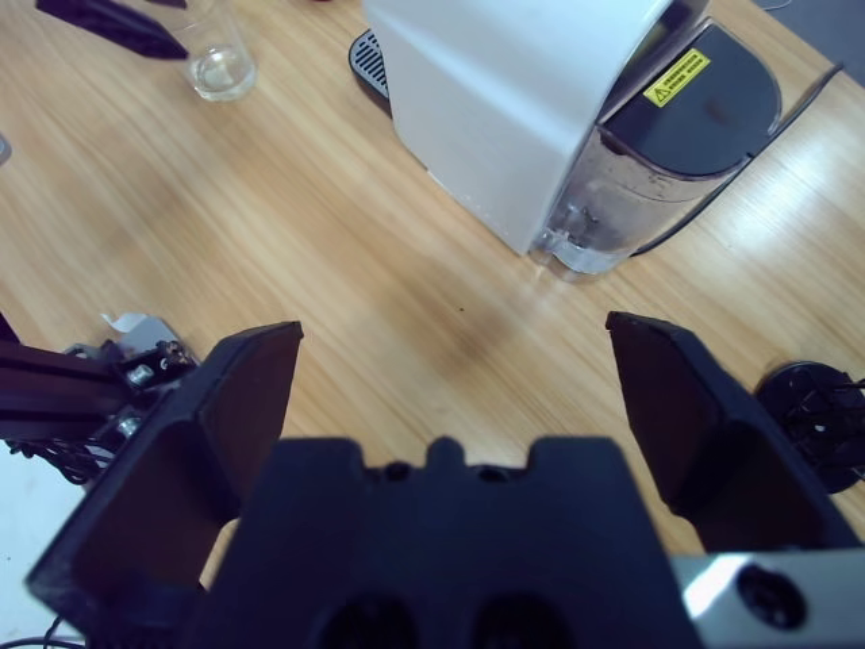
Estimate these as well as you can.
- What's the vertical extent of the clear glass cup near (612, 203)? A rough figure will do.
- 6 inches
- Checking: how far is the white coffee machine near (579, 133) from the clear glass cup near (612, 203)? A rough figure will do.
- 2 inches
